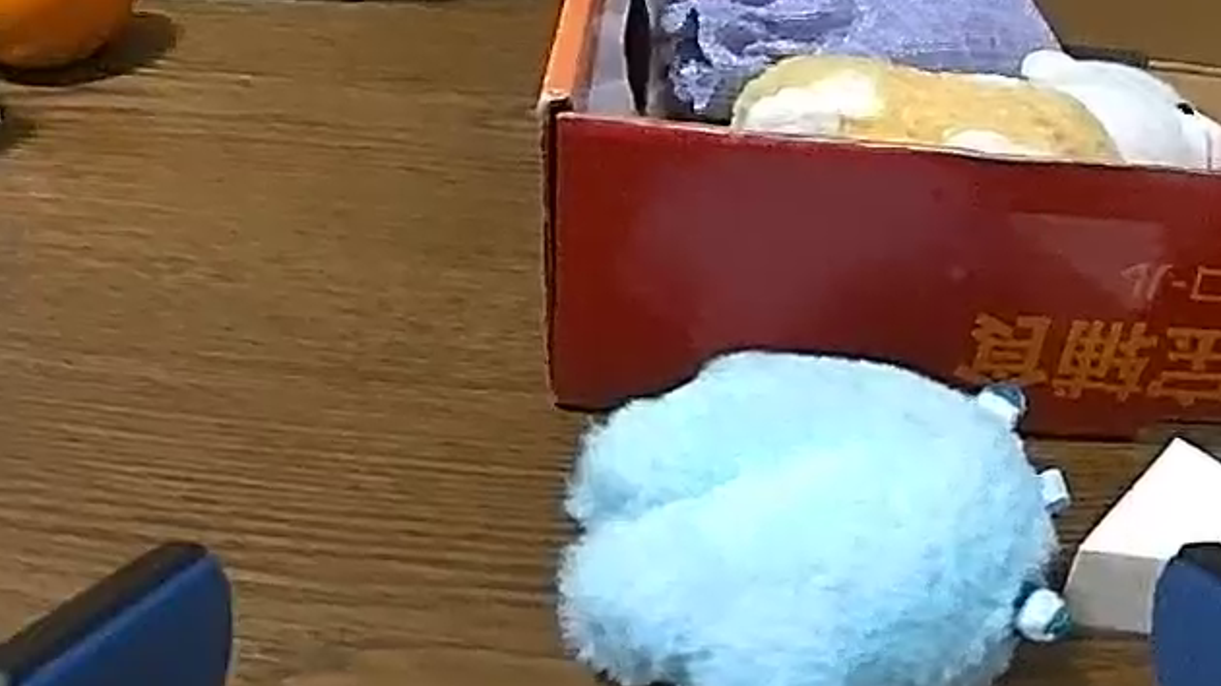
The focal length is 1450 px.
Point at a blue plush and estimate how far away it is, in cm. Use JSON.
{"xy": [801, 553], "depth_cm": 22.8}
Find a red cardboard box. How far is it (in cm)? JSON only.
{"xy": [1192, 307], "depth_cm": 29.4}
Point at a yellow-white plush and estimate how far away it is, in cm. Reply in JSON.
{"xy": [962, 95], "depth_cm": 33.5}
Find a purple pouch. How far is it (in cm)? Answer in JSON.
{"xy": [857, 0], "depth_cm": 43.4}
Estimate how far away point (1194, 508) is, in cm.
26.5
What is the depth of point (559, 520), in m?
0.285
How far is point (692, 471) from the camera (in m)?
0.253
